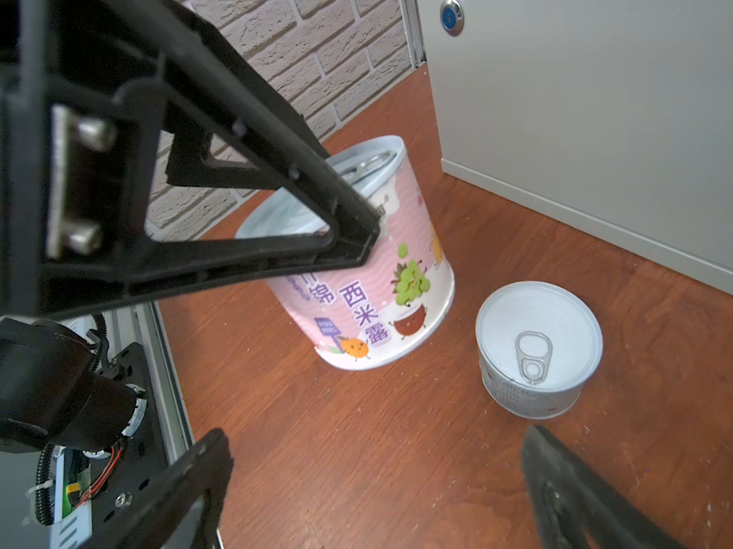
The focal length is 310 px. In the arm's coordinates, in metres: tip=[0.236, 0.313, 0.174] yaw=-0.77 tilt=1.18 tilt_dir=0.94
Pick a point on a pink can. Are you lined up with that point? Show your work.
Pink can: pixel (371, 294)
Where the gripper would land, going straight down: (448, 496)
Offset right in the image ≈ 0.005 m (measured parallel to the ground, though from here the point appears left of the landing spot)
Offset up in the image ≈ 0.041 m
Image right, in the arm's axes = (cos(yaw), sin(yaw)) = (cos(-0.77), sin(-0.77)) = (0.718, -0.696)
Image up, in the arm's axes = (-sin(yaw), cos(yaw)) = (0.696, 0.718)
Move = offset right × image right + offset up × image up = 0.005 × (0.718, -0.696) + 0.041 × (0.696, 0.718) = (0.032, 0.026) m
Goal = tip + move = (0.236, 0.313) + (0.032, 0.026) = (0.268, 0.339) m
Distance to move = √(0.032² + 0.026²) = 0.041 m
Lined up (within 0.02 m)? 0.041 ≥ 0.02, so no
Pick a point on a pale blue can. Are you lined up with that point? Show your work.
Pale blue can: pixel (538, 342)
Where the gripper would land, going straight down: (448, 496)
Offset right in the image ≈ 0.078 m
Offset up in the image ≈ 0.070 m
Image right, in the arm's axes = (cos(yaw), sin(yaw)) = (cos(-0.77), sin(-0.77)) = (0.718, -0.696)
Image up, in the arm's axes = (-sin(yaw), cos(yaw)) = (0.696, 0.718)
Move = offset right × image right + offset up × image up = 0.078 × (0.718, -0.696) + 0.070 × (0.696, 0.718) = (0.105, -0.004) m
Goal = tip + move = (0.236, 0.313) + (0.105, -0.004) = (0.341, 0.309) m
Distance to move = √(0.105² + (-0.004)²) = 0.105 m
Lined up (within 0.02 m)? 0.105 ≥ 0.02, so no
